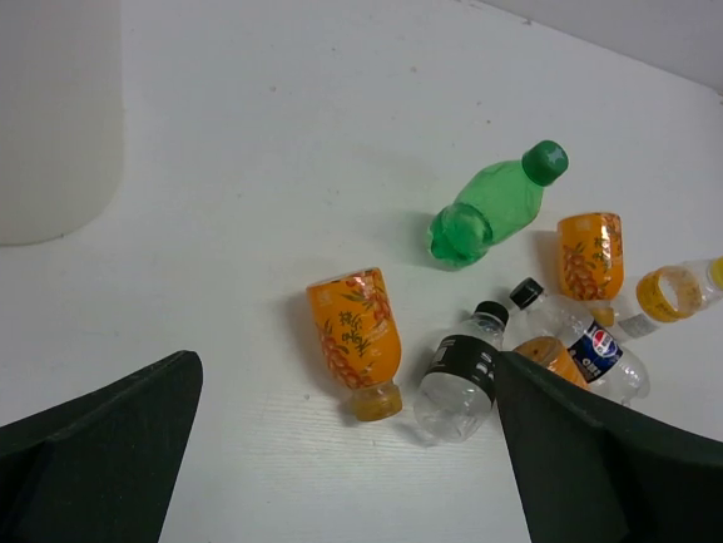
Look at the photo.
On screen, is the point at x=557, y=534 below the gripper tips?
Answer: Yes.
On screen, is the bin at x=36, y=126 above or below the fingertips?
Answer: Above.
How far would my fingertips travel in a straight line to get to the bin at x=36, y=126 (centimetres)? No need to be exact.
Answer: 23 cm.
